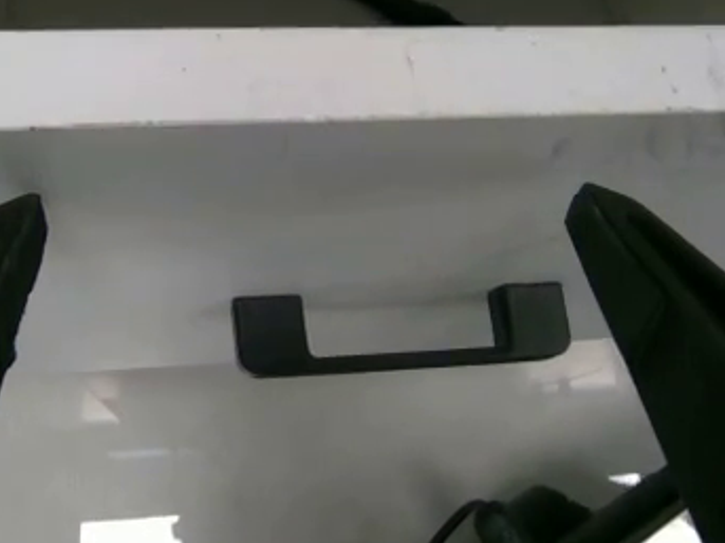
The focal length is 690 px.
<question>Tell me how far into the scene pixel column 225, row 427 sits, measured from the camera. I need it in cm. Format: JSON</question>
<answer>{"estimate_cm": 26.1}</answer>
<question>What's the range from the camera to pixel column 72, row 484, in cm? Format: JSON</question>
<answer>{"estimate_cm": 24.3}</answer>
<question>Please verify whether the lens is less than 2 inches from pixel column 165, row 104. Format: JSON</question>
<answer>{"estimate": false}</answer>
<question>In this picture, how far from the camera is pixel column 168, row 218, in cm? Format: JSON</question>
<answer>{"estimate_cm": 13.9}</answer>
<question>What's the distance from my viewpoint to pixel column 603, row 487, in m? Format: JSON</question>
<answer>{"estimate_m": 0.294}</answer>
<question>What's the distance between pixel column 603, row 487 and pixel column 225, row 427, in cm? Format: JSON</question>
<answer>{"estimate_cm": 15.3}</answer>
